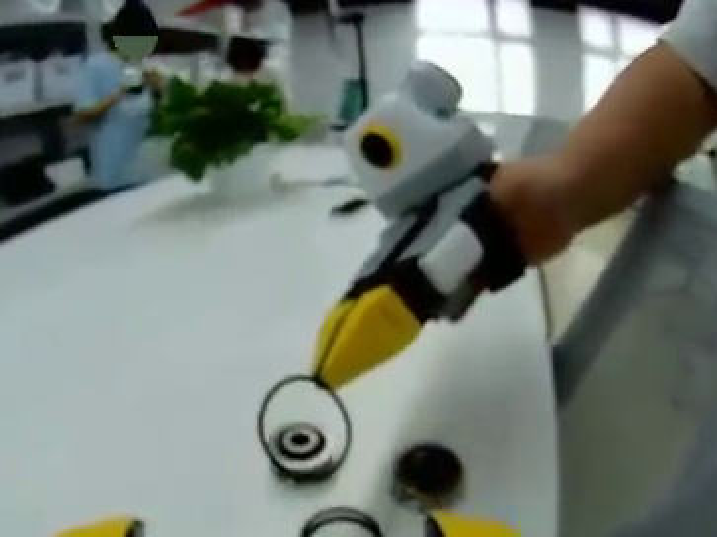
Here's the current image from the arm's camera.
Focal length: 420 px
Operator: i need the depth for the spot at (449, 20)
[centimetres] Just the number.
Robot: 440.6
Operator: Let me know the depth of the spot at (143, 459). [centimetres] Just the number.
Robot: 23.2
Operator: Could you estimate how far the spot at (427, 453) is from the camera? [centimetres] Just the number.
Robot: 22.4
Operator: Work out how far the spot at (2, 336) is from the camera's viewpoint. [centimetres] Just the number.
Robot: 37.8
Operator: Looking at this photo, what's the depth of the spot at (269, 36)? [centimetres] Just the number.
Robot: 388.8
